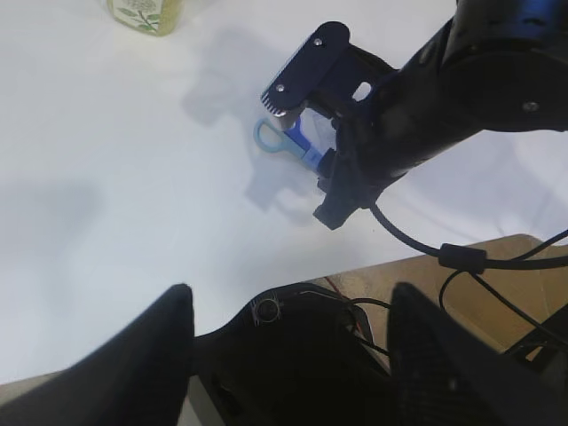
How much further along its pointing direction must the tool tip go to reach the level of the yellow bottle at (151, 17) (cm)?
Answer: 29.3
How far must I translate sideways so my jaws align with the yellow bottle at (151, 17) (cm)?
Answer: 11.6 to the left
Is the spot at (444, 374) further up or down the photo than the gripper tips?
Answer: down
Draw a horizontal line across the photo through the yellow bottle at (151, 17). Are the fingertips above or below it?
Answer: below
